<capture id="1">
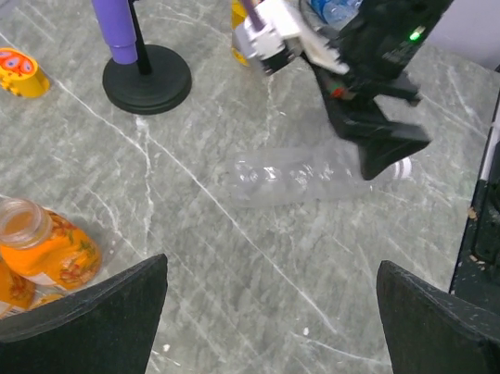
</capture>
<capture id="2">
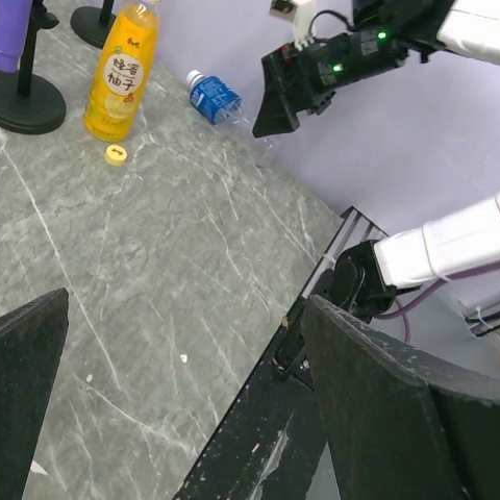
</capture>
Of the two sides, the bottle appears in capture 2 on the left.
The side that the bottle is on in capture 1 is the left.
